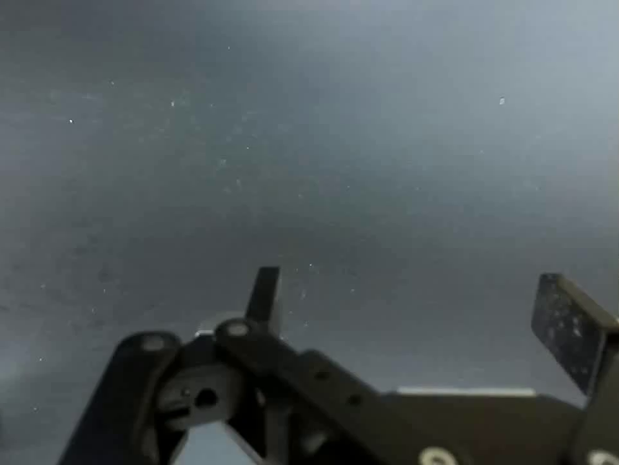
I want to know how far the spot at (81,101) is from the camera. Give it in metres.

It's about 0.462 m away.

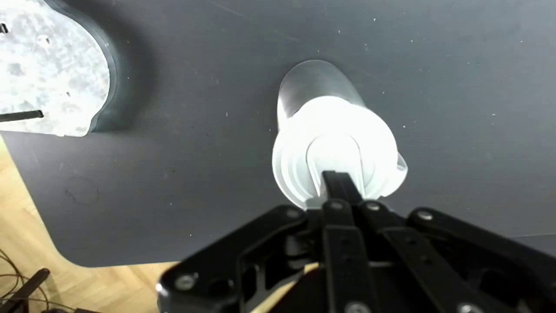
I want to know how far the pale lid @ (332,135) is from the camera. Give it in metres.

It's about 0.214 m away.

